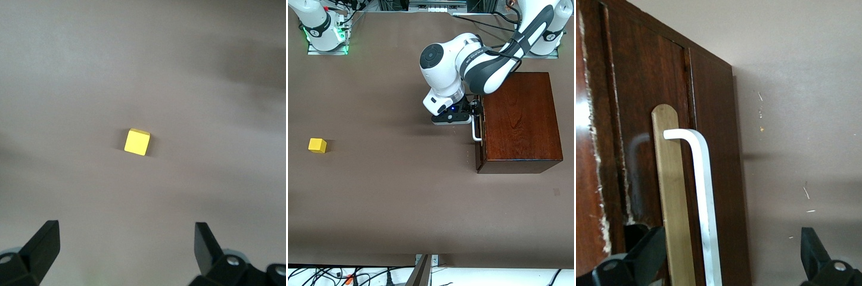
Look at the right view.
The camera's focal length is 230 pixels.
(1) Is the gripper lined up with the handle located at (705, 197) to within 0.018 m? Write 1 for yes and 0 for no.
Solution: 0
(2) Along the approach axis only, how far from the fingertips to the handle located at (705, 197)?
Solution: 0.009 m
